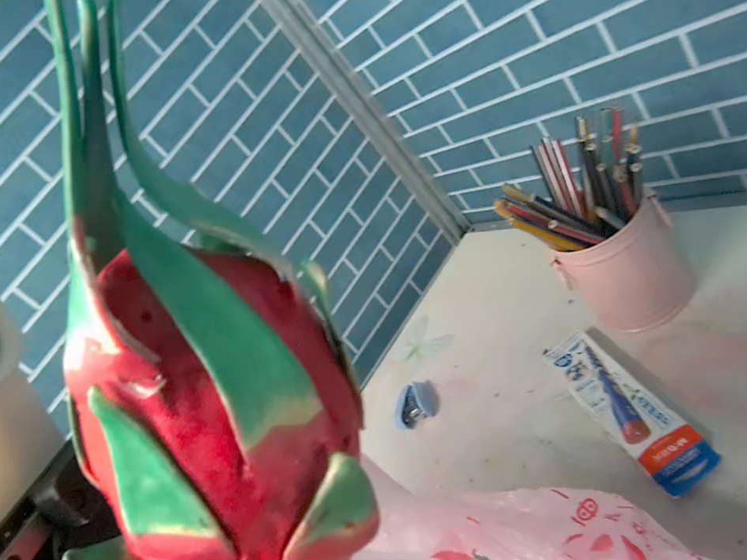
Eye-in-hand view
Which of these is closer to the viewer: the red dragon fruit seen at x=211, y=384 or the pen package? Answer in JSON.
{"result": "red dragon fruit"}

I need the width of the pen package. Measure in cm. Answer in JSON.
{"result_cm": 5.0}

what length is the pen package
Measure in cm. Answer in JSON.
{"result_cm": 18.4}

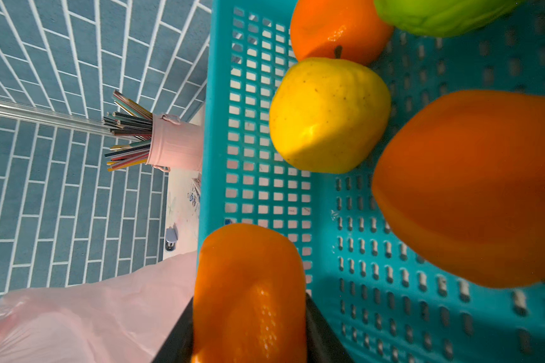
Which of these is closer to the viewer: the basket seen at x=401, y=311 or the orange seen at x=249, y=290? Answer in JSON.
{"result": "orange"}

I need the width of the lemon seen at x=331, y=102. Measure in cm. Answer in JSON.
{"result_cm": 7.1}

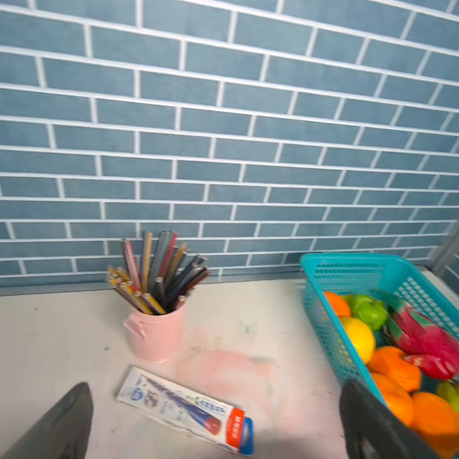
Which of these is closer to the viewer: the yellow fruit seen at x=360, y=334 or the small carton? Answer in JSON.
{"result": "small carton"}

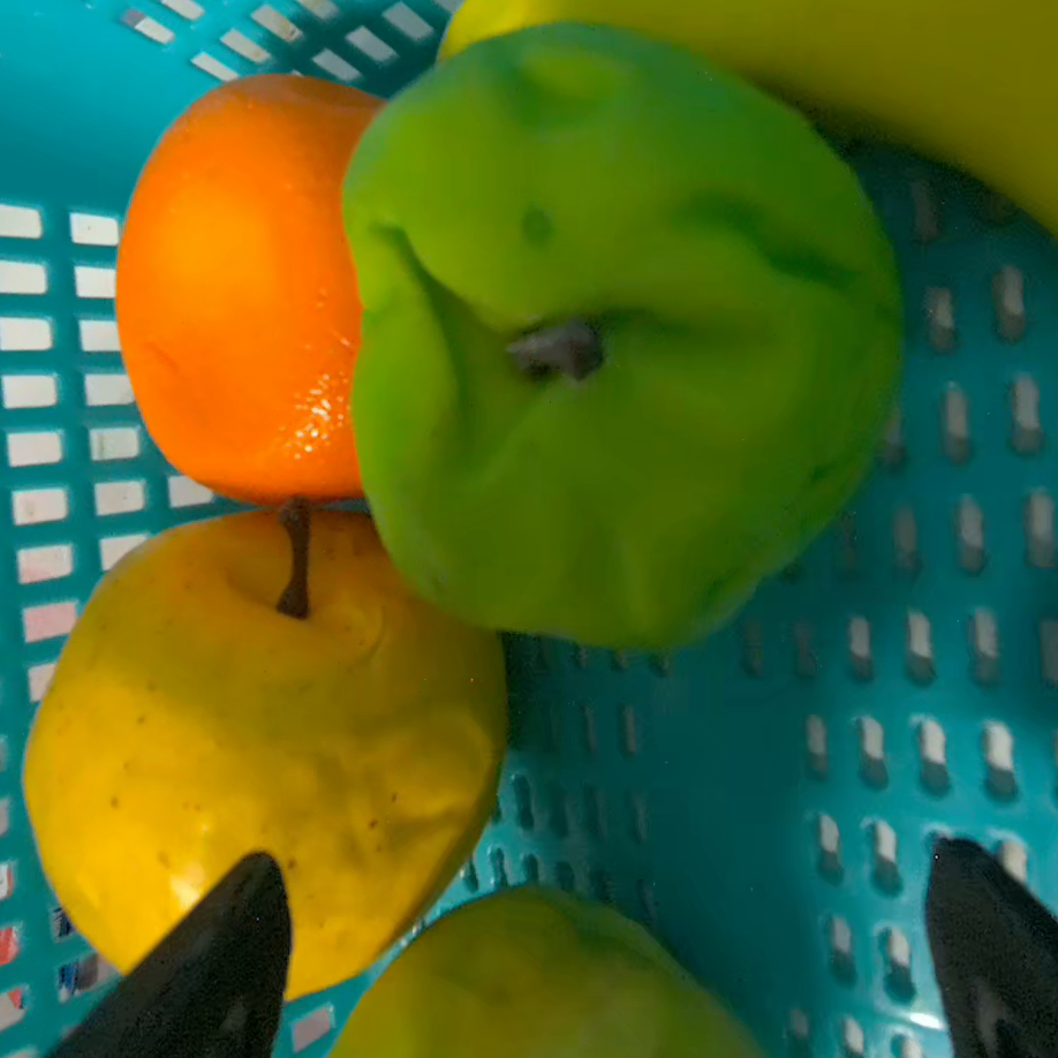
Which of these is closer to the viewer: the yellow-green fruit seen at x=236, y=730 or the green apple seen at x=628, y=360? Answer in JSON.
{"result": "green apple"}

